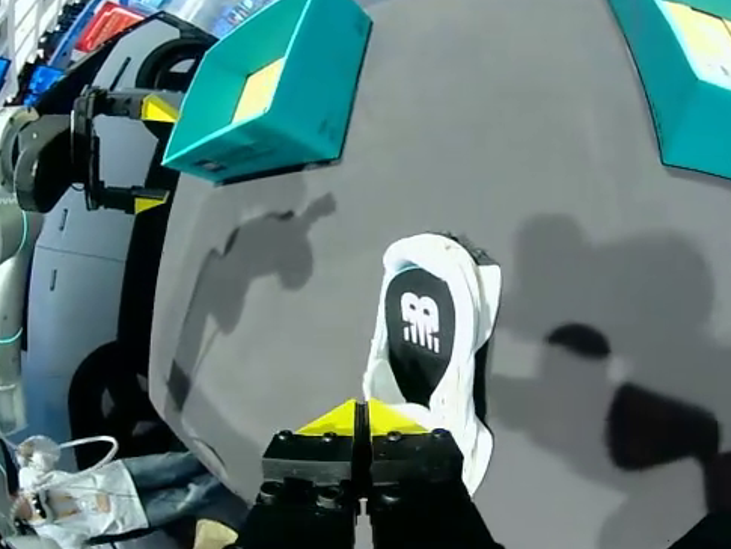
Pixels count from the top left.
the sneaker at column 431, row 323 ↔ the surface at column 106, row 148 distance ... 262.5 centimetres
the surface at column 189, row 76 ↔ the surface at column 288, row 472 distance ... 309.1 centimetres
the surface at column 134, row 172 ↔ the surface at column 207, row 112 distance ... 202.6 centimetres
the surface at column 347, row 163 ↔ the surface at column 266, row 392 distance ... 36.1 centimetres
